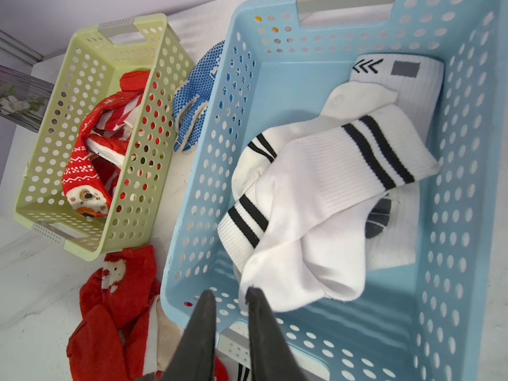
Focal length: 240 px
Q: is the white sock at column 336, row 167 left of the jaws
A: no
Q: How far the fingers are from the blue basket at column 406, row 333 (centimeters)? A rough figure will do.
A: ~20 centimeters
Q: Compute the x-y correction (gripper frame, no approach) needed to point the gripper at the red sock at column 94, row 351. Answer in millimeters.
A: 159 millimeters left / 215 millimeters down
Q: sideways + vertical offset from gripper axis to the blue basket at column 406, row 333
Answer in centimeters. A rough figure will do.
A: 15 centimeters right / 12 centimeters down
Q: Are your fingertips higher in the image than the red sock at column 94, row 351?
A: yes
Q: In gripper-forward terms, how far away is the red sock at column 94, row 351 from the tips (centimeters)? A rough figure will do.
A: ~9 centimeters
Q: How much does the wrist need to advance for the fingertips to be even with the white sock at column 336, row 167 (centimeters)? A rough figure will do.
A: ~12 centimeters
